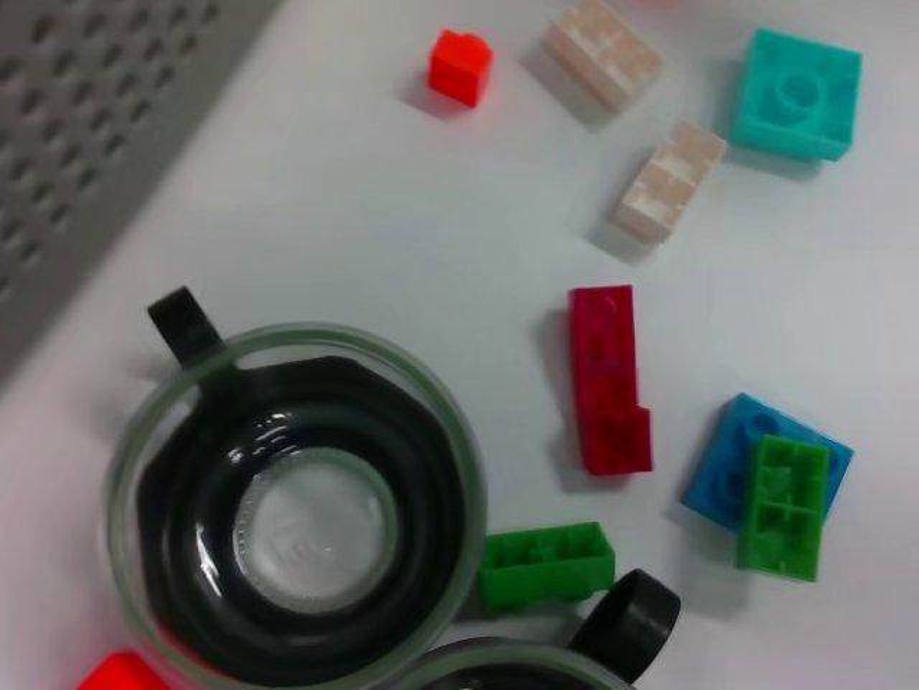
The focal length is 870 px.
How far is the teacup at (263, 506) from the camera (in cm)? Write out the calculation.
True span ≈ 9.1 cm
Opposite edges: (111, 471), (480, 557)
Apparent span = √((480 − 111)² + (557 − 471)²) = 379 px
Distance = focal length × true span / apparent span = 870 × 9.1 / 379 = 20.9 cm
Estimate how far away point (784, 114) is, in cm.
24.7
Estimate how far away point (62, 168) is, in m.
0.190
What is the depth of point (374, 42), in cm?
26.2
